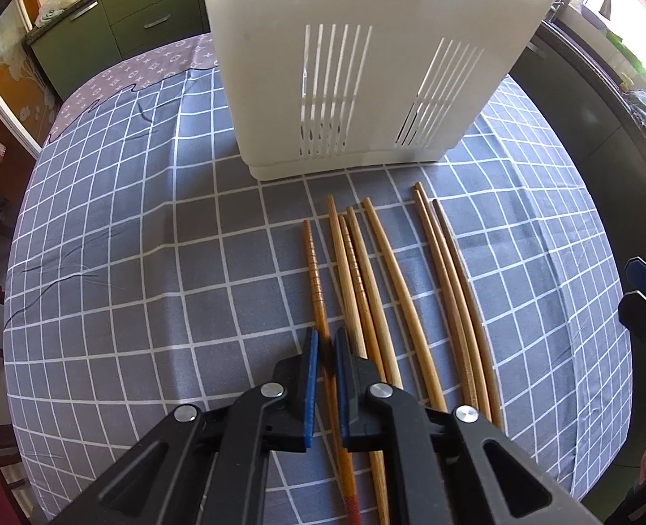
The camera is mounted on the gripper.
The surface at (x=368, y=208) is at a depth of 14.9 cm.
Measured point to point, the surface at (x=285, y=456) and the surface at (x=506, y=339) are 14.0 cm apart.
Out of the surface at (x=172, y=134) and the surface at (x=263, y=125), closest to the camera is the surface at (x=263, y=125).
